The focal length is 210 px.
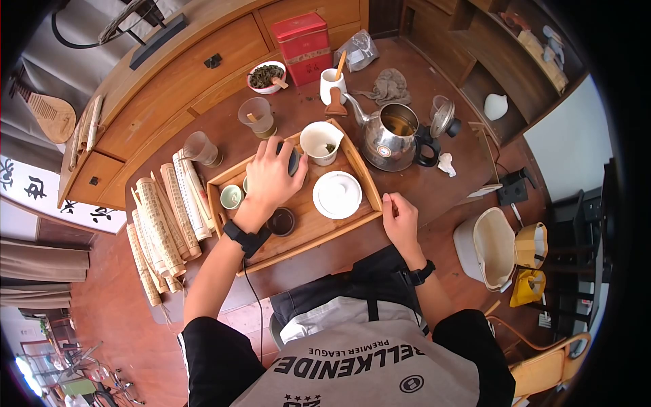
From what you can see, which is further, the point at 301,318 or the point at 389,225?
the point at 301,318

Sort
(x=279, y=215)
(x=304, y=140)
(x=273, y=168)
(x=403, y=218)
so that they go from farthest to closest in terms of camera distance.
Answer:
1. (x=279, y=215)
2. (x=304, y=140)
3. (x=403, y=218)
4. (x=273, y=168)

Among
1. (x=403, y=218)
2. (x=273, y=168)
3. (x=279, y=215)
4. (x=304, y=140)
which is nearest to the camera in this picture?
(x=273, y=168)

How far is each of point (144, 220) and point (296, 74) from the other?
0.582 metres

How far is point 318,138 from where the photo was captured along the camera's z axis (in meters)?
0.441

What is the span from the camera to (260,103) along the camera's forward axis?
433 mm

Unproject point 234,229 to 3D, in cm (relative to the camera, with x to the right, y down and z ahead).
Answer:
(-11.1, 3.0, 33.6)

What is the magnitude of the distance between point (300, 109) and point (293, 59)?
0.143 m

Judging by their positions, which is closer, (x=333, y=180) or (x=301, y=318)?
(x=333, y=180)

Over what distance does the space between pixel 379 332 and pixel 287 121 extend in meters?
0.558

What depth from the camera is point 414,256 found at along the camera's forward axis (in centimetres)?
37.4

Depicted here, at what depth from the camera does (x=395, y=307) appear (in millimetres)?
426

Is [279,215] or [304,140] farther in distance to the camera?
[279,215]

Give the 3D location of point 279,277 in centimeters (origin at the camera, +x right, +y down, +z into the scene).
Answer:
(-5.1, 15.6, 47.0)

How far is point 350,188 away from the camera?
388mm

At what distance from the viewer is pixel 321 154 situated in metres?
0.468

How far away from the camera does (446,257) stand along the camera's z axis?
92.5cm

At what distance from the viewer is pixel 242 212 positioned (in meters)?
0.352

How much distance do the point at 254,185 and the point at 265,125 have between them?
207 millimetres

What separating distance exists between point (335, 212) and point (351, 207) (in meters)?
0.033

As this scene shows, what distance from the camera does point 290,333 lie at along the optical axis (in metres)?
0.500

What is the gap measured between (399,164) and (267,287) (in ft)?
1.363

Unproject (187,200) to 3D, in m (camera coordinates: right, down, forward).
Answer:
(-0.307, -0.029, 0.505)
